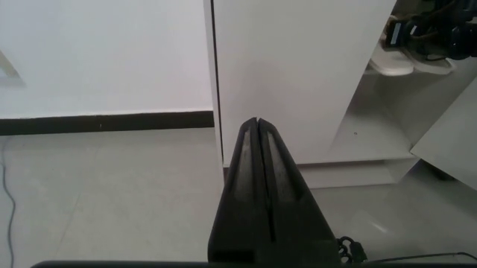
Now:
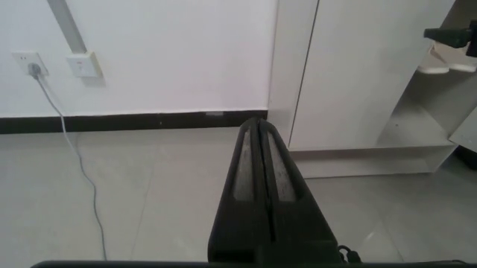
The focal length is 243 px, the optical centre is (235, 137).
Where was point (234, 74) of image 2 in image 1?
[170, 73]
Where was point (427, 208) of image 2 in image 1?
[384, 227]
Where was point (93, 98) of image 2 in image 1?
[13, 100]
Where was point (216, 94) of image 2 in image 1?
[154, 94]
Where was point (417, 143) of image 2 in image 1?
[376, 155]
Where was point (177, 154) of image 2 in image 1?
[112, 162]
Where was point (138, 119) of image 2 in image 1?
[71, 122]
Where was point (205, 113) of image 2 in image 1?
[145, 115]
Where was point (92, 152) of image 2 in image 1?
[18, 160]
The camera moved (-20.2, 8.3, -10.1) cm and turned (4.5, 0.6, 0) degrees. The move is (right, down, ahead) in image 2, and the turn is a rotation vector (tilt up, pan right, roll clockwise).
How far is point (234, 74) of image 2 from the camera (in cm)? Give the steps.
In image 1: (170, 73)
Lens distortion: small
With the camera's turn undone = (170, 73) rotated by (-4.5, -0.6, 0) degrees = (168, 93)
Shift in x = 168 - 234 = -66 px
Pixels from centre = 168 - 235 = -67 px
Depth = (focal length * move right - pixels from centre * move ahead) / shift = (243 * (-20.2) - (-67) * (-10.1)) / (-66) = (-4908.6 - 676.7) / (-66) = -5585.3 / (-66) = 84.6 cm
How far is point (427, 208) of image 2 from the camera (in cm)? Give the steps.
In image 1: (384, 227)
Lens distortion: too large to triangulate
Depth by eye ~ 77.5 cm
